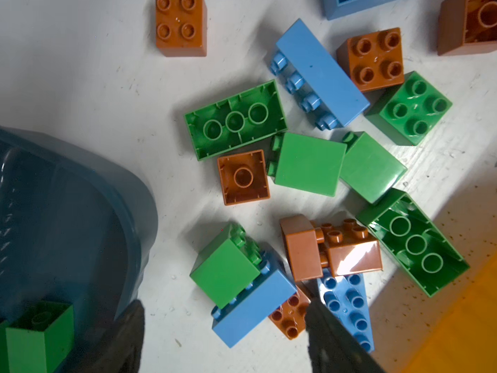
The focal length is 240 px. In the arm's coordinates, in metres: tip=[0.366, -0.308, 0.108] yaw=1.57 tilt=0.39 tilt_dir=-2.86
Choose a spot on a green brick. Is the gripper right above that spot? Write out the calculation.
Green brick: at (224, 268)
Spot straight below the gripper: (233, 243)
Offset right in the image ≈ -0.006 m
Offset up in the image ≈ -0.017 m
Image right, in the arm's axes = (cos(yaw), sin(yaw)) = (cos(1.57), sin(1.57)) = (0.001, 1.000)
Image up, in the arm's axes = (-sin(yaw), cos(yaw)) = (-1.000, 0.001)
Move = offset right × image right + offset up × image up = -0.006 × (0.001, 1.000) + (-0.017) × (-1.000, 0.001) = (0.017, -0.006) m
Goal = tip + move = (0.366, -0.308) + (0.017, -0.006) = (0.383, -0.314) m
Distance to move = √(0.017² + (-0.006)²) = 0.018 m
Lined up (within 0.02 m)? 0.018 < 0.02, so yes
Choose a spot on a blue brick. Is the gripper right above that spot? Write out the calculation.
Blue brick: at (253, 312)
Spot straight below the gripper: (233, 243)
Offset right in the image ≈ 0.014 m
Offset up in the image ≈ -0.047 m
Image right, in the arm's axes = (cos(yaw), sin(yaw)) = (cos(1.57), sin(1.57)) = (0.001, 1.000)
Image up, in the arm's axes = (-sin(yaw), cos(yaw)) = (-1.000, 0.001)
Move = offset right × image right + offset up × image up = 0.014 × (0.001, 1.000) + (-0.047) × (-1.000, 0.001) = (0.047, 0.014) m
Goal = tip + move = (0.366, -0.308) + (0.047, 0.014) = (0.413, -0.294) m
Distance to move = √(0.047² + 0.014²) = 0.049 m
Lined up (within 0.02 m)? 0.049 ≥ 0.02, so no
